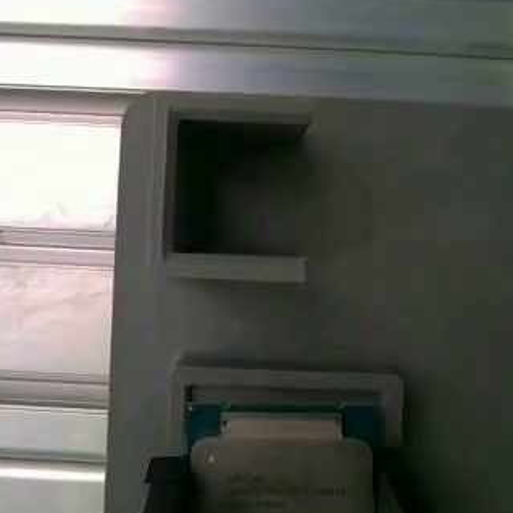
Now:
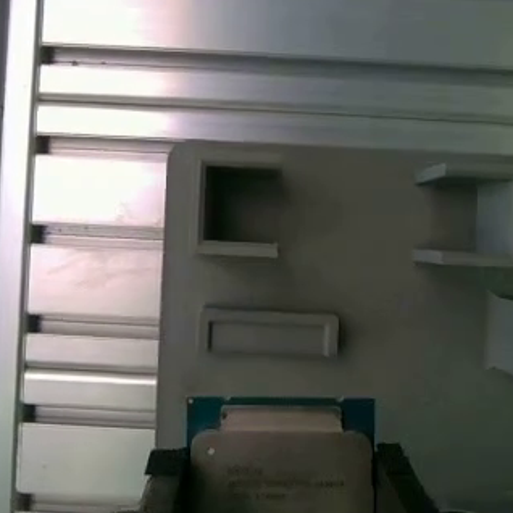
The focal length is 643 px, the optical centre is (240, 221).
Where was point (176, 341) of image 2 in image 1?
[136, 416]
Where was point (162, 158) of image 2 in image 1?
[118, 121]
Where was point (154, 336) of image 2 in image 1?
[101, 406]
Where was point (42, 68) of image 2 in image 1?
out of view
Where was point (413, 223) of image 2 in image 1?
out of view
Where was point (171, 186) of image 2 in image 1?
[127, 161]
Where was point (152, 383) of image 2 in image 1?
[97, 477]
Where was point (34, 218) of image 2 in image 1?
out of view
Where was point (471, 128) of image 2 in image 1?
out of view
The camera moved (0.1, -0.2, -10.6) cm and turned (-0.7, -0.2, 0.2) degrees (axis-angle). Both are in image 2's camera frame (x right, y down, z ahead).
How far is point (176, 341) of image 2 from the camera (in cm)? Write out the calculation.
Same point in image 1: (136, 416)
Lens distortion: small
Without the rotation = (136, 416) rotated by (0.7, 0.2, -0.2) degrees = (139, 408)
Shift in y = 408 - 341 = 67 px
Pixels from centre = 408 - 221 = 187 px
Depth = (focal length * move down - pixels from centre * move ahead) / shift = (643 * (-0.2) - 187 * (-10.6)) / 67 = (-128.6 - (-1982.2)) / 67 = 1853.6 / 67 = 27.7 cm
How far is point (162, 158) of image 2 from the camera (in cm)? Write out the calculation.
Same point in image 1: (118, 121)
Lens distortion: small
Without the rotation = (118, 121) rotated by (0.7, 0.2, -0.2) degrees = (120, 113)
Shift in y = 113 - 158 = -45 px
Pixels from centre = 113 - 221 = -108 px
Depth = (focal length * move down - pixels from centre * move ahead) / shift = (643 * (-0.2) - (-108) * (-10.6)) / (-45) = (-128.6 - 1144.8) / (-45) = -1273.4 / (-45) = 28.3 cm
